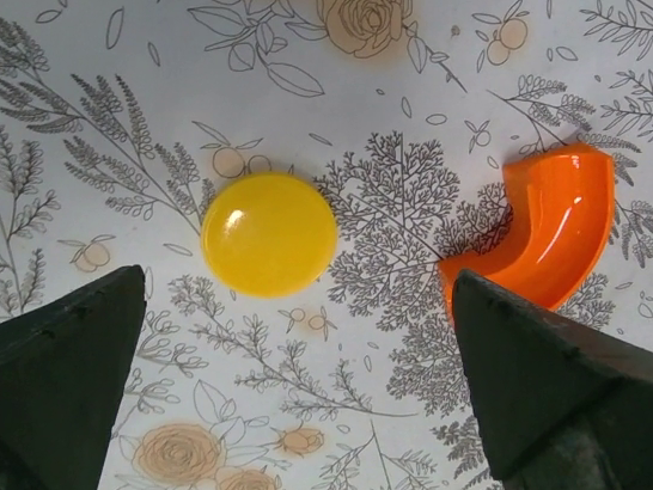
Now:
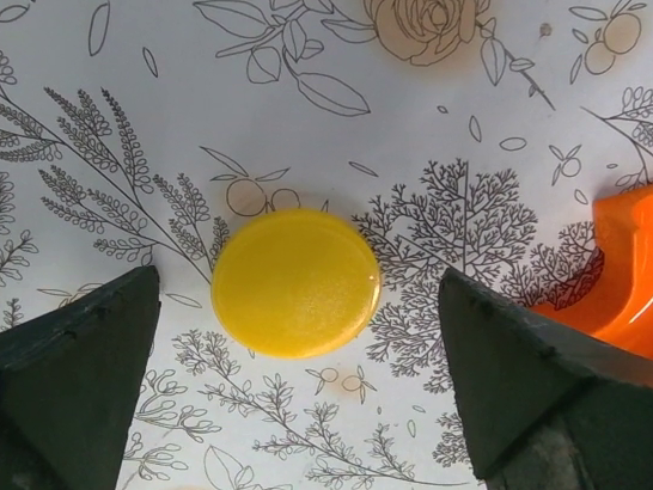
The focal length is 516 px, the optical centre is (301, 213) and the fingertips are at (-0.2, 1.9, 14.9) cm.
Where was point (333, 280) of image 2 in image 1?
[299, 232]
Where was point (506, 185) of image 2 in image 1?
[433, 153]
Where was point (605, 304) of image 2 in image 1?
[515, 250]
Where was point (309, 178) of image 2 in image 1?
[278, 147]
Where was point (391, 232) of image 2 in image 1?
[344, 191]
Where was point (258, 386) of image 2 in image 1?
[239, 325]
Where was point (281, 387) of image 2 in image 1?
[258, 326]
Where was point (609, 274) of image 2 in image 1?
[518, 226]
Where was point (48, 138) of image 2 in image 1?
[72, 113]
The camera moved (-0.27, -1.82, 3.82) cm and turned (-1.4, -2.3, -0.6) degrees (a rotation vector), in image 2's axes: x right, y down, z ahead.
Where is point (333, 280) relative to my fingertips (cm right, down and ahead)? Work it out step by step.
In image 1: (299, 232)
Lens distortion: small
With the camera's turn undone = (299, 232) rotated by (1.4, 2.3, 0.6) degrees = (320, 219)
Disparity in y = 219 - 280 = -61 px
Pixels from centre = 219 - 213 = 6 px
Depth = (focal length * move down - pixels from centre * move ahead) / disparity = (516 * (-1.82) - 6 * 3.82) / (-61) = (-939.12 - 22.92) / (-61) = -962.04 / (-61) = 15.8 cm
Right of the camera = (x - centre x) * depth / focal length = (333 - 301) * 15.8 / 516 = 1.0 cm
Down from the camera = (y - centre y) * depth / focal length = (280 - 213) * 15.8 / 516 = 2.1 cm
From the fingertips = (right, down, depth) - fingertips = (1.0, 2.1, 15.8) - (-0.2, 1.9, 14.9) = (1.2, 0.2, 0.9) cm
Between the fingers? yes
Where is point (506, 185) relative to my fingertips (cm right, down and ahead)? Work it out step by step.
In image 1: (433, 153)
Lens distortion: small
With the camera's turn undone = (433, 153) rotated by (1.4, 2.3, 0.6) degrees = (456, 141)
Disparity in x = 456 - 506 = -50 px
Pixels from centre = 456 - 301 = 155 px
Depth = (focal length * move right - pixels from centre * move ahead) / disparity = (516 * (-0.27) - 155 * 3.82) / (-50) = (-139.32 - 592.1) / (-50) = -731.42 / (-50) = 14.6 cm
Right of the camera = (x - centre x) * depth / focal length = (506 - 301) * 14.6 / 516 = 5.8 cm
Down from the camera = (y - centre y) * depth / focal length = (185 - 213) * 14.6 / 516 = -0.8 cm
From the fingertips = (right, down, depth) - fingertips = (5.8, -0.8, 14.6) - (-0.2, 1.9, 14.9) = (6.0, -2.7, -0.3) cm
Between the fingers? no
